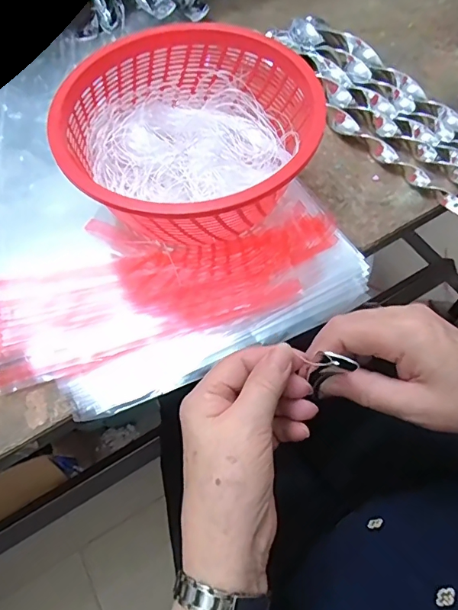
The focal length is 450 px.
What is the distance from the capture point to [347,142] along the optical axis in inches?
15.63

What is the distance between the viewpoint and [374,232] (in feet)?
1.149

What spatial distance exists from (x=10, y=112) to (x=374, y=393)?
1.347 feet

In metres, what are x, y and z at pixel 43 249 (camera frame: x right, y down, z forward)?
(-0.146, -0.043, 0.350)

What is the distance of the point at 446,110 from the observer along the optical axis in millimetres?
390

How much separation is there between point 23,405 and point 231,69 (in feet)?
0.981

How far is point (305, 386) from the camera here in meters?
0.283

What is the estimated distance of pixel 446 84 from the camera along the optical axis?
0.423m

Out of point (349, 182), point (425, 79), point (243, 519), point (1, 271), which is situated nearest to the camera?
point (243, 519)

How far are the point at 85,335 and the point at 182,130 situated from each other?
18.0 centimetres

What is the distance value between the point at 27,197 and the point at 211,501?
292 mm

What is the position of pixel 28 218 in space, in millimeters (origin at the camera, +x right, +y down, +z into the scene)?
(-165, -71, 367)

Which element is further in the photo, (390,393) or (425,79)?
(425,79)

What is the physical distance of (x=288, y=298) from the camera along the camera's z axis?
1.049 ft

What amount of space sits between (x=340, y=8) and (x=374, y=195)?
10.76 inches

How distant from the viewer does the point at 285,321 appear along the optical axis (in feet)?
1.045

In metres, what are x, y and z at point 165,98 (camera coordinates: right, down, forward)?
(-0.053, -0.173, 0.374)

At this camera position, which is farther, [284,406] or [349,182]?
[349,182]

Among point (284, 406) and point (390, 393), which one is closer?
point (390, 393)

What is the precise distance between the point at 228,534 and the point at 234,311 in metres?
0.148

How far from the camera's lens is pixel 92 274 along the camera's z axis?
333 millimetres

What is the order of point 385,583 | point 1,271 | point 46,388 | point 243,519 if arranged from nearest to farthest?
point 243,519 < point 385,583 < point 46,388 < point 1,271

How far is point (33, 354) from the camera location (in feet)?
0.993
